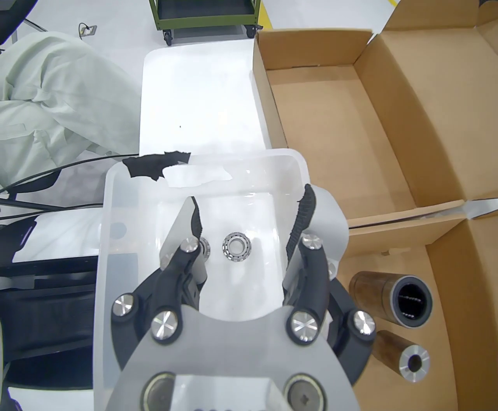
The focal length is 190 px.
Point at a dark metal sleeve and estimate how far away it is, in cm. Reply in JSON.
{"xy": [391, 297], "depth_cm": 17.1}
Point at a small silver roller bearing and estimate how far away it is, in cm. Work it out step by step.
Location: (236, 245)
Opposite edges: (226, 236), (247, 257)
Span in the image = √((247 - 226)² + (257 - 236)²) = 30 px
Physical span ≈ 3.8 cm
Distance from the camera = focal length × physical span / span in the image = 190 × 3.8 / 30 = 24.1 cm
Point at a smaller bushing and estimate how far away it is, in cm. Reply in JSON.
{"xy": [402, 355], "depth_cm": 17.2}
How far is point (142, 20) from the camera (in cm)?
126.3
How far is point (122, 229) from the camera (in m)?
0.188
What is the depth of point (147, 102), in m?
0.323
